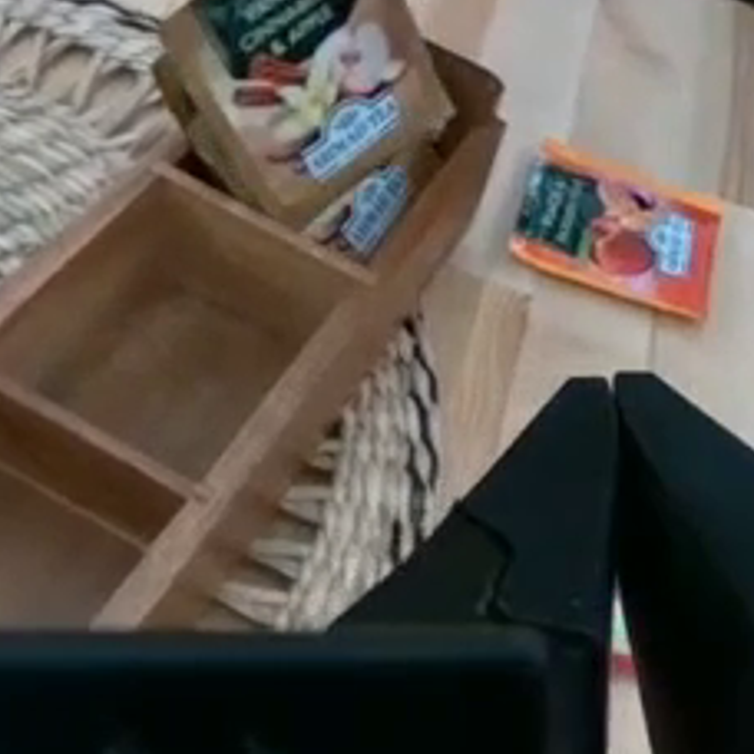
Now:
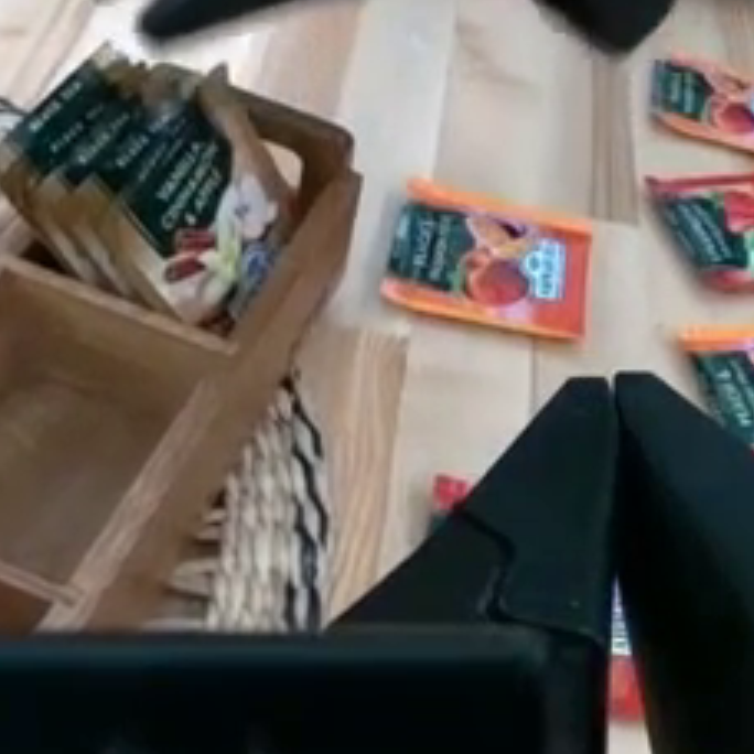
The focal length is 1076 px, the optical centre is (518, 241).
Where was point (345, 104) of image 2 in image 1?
[486, 55]
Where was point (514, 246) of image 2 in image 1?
[643, 217]
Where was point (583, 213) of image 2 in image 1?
[714, 193]
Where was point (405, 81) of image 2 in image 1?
[546, 42]
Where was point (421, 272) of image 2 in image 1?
[549, 233]
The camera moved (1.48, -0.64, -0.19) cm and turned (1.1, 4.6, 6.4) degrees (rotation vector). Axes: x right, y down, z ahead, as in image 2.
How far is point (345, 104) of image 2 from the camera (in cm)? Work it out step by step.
Match in image 1: (486, 55)
Lens distortion: small
With the camera's turn undone = (486, 55) rotated by (-1.1, -4.6, -6.4) degrees = (380, 85)
Shift in x = 380 - 345 = 35 px
Pixels from centre = 380 - 518 = -138 px
Depth = (focal length * move right - pixels from centre * move ahead) / shift = (1076 * 1.48 - (-138) * (-0.19)) / 35 = (1592.48 - 26.22) / 35 = 1566.26 / 35 = 44.8 cm
